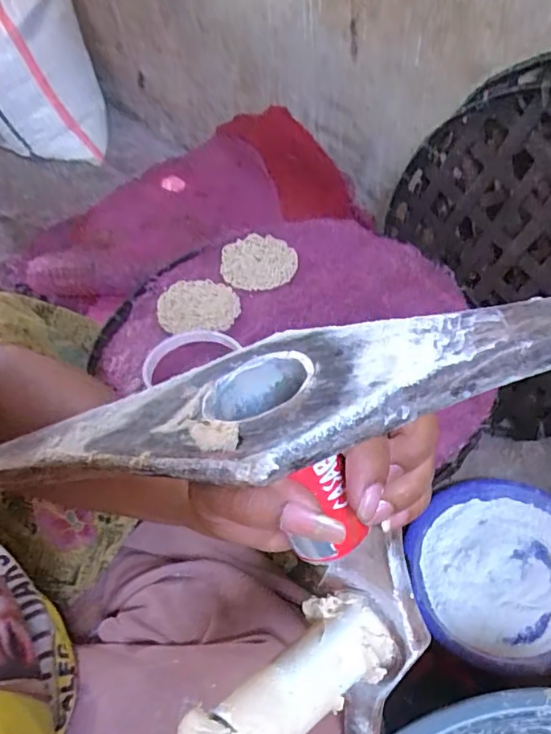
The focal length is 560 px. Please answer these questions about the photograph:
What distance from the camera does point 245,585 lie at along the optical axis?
1.413 feet

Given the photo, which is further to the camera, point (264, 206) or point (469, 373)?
point (264, 206)

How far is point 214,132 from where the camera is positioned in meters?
1.10

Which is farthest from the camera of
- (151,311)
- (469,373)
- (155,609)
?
(151,311)

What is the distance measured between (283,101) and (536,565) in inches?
29.45

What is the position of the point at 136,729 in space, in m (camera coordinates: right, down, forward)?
(-0.091, 0.241, 0.341)

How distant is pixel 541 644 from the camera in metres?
0.49

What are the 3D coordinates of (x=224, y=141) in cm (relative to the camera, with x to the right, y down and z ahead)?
(-7.0, -35.6, 108.8)

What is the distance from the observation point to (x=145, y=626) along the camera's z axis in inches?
16.49

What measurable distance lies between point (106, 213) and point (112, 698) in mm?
854

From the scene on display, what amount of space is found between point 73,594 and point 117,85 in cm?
101.4

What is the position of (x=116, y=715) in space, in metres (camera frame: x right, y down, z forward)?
(-0.106, 0.237, 0.352)

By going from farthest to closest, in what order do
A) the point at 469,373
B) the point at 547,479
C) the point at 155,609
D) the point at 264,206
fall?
the point at 264,206 > the point at 547,479 > the point at 155,609 > the point at 469,373

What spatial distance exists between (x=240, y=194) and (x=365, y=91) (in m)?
0.35

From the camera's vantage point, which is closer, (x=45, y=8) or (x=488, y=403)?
(x=488, y=403)

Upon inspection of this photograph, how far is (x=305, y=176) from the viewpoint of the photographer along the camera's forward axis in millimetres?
965

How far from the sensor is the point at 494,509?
1.986 feet

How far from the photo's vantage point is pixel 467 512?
1.980 feet

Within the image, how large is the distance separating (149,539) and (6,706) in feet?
0.89

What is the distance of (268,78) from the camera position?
0.93 metres

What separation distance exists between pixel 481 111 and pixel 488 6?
9.5cm

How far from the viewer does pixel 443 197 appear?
678 mm

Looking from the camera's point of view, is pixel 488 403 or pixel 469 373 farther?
pixel 488 403
